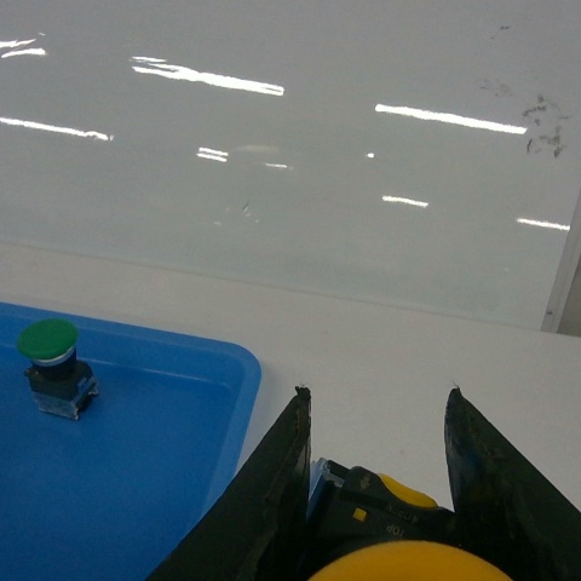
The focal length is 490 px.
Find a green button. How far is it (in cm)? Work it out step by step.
Location: (47, 339)
Edge pixels: (18, 339), (75, 339)
Span in the image = 75 - 18 = 57 px
Physical span ≈ 3.7 cm
Depth = focal length × physical span / span in the image = 490 × 3.7 / 57 = 31.8 cm
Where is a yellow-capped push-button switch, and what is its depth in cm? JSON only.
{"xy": [400, 490], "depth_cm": 10.3}
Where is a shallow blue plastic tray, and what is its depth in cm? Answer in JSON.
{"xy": [47, 496], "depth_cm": 33.0}
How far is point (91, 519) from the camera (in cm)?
32.3
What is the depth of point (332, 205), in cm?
53.3
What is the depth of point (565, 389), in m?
0.484
